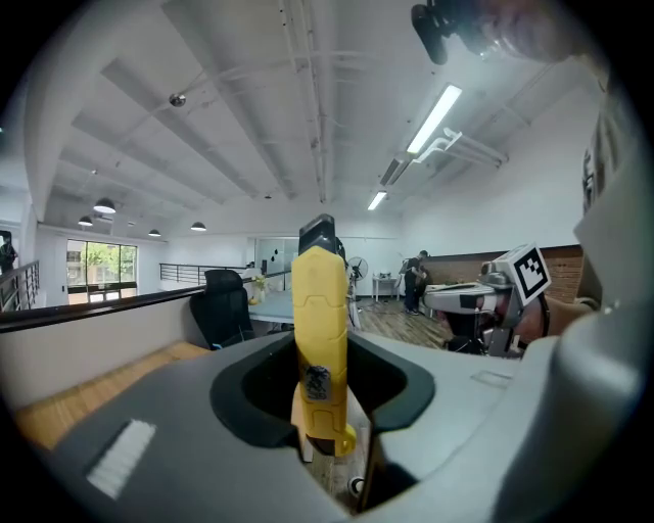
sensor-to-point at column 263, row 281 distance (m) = 1.74
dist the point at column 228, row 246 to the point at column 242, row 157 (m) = 3.58
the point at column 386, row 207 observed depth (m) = 5.30
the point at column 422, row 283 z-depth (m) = 3.76
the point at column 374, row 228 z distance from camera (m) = 5.51
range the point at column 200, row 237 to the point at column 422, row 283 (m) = 8.31
